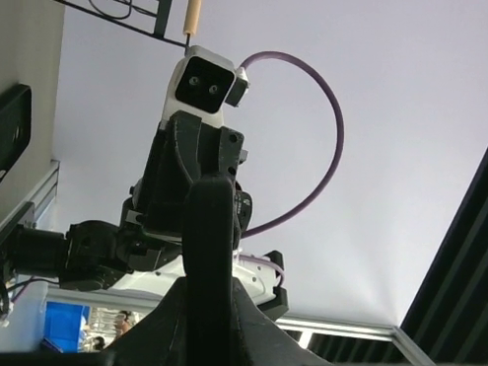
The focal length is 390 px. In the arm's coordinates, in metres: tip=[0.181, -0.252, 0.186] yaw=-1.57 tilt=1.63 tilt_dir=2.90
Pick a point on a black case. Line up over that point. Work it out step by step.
Black case: at (0, 128)
Spot straight below the gripper: left of the image
Error right in the image: about -0.204 m (measured parallel to the ground, though from here the point appears right of the landing spot)
Error up in the image: about -0.217 m
Image right, in the arm's axes = (cos(yaw), sin(yaw)) = (cos(-1.57), sin(-1.57)) = (0.001, -1.000)
Image up, in the arm's axes = (-sin(yaw), cos(yaw)) = (1.000, 0.001)
Move = error right * image right + error up * image up = -0.204 * (0.001, -1.000) + (-0.217) * (1.000, 0.001) = (-0.217, 0.204) m
Goal = tip + move = (0.181, -0.252) + (-0.217, 0.204) = (-0.036, -0.048) m
Distance to move = sqrt((-0.217)^2 + 0.204^2) = 0.298 m
Lined up to begin with (within 0.02 m)? 0.298 >= 0.02, so no
